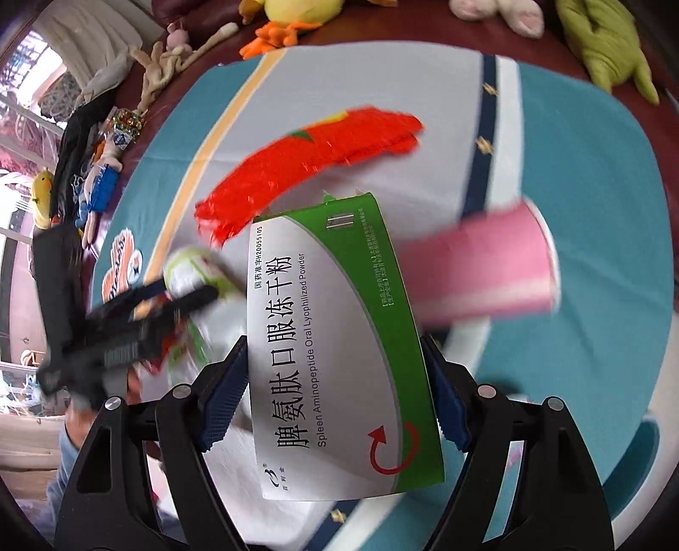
Question: between the surface at (161,145) and the surface at (279,55) which is further from camera
Reply in plain English.
Answer: Checking the surface at (161,145) against the surface at (279,55), the farther from the camera turns out to be the surface at (161,145).

Question: The surface at (274,448) is how far from the camera? A rough figure will do. Reply in plain English.
Answer: In this image, the depth of the surface at (274,448) is roughly 8 cm.

Question: How far away does the surface at (490,245) sit from the point where this was shot? A rough figure will do. Reply in plain English.
Answer: In camera coordinates, the surface at (490,245) has a depth of 12 cm.

